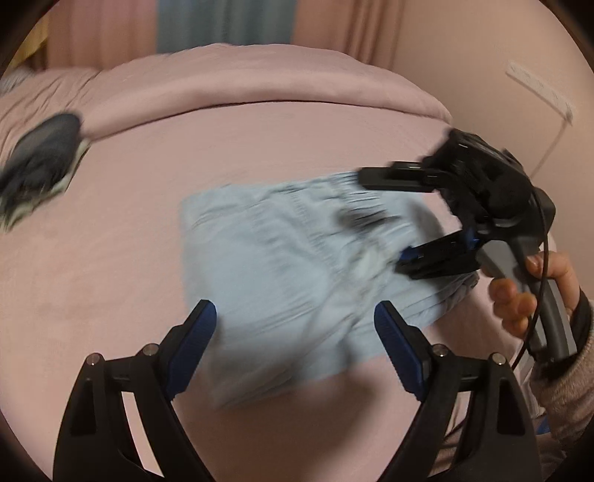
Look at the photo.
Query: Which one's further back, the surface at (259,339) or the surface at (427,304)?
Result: The surface at (427,304)
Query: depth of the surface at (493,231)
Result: 0.127 m
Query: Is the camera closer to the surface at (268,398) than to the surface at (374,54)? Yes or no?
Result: Yes
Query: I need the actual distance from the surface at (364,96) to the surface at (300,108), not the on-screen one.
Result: 0.210 m
